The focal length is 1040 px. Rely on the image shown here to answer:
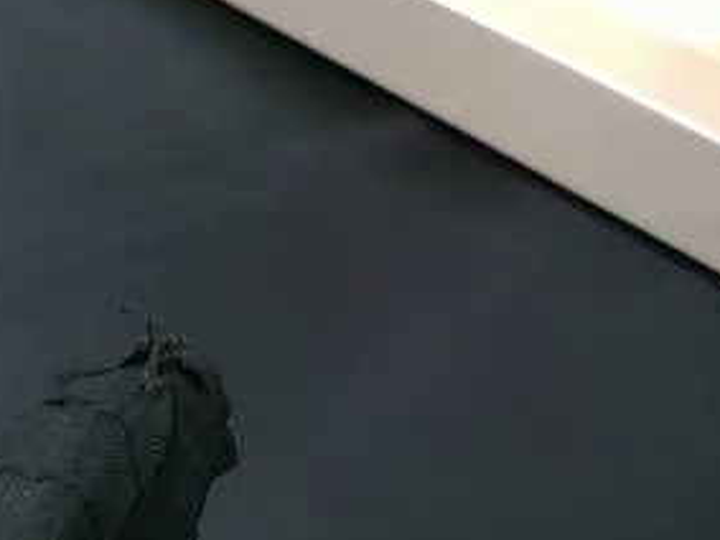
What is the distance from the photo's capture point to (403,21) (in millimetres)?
280

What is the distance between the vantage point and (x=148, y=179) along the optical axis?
25.8cm

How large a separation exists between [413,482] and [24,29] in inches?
7.38

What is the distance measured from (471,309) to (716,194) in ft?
0.22

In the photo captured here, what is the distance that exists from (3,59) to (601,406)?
18.6 cm

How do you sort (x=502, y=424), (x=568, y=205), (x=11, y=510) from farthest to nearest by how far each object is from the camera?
(x=568, y=205) → (x=502, y=424) → (x=11, y=510)

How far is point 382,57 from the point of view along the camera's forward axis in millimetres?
291

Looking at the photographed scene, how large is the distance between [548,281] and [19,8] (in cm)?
17.7

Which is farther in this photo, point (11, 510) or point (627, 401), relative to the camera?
point (627, 401)

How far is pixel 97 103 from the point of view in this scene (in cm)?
28.0

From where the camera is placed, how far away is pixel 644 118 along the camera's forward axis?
247mm

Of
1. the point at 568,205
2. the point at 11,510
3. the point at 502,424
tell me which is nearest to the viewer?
the point at 11,510

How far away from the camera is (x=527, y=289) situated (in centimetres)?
24.1

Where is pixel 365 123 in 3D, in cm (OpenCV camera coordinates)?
(0.2, -4.0, 28.5)

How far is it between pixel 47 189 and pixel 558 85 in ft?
0.41

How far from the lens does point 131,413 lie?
3.15 inches

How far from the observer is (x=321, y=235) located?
24.7 centimetres

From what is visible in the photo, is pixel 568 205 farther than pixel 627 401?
Yes

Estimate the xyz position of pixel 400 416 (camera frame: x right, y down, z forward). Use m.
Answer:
(0.008, 0.029, 0.205)

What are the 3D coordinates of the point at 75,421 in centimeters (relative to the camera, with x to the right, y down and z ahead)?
(-2.1, 1.1, 7.8)

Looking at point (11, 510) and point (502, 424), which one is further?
point (502, 424)

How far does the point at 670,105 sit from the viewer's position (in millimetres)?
245
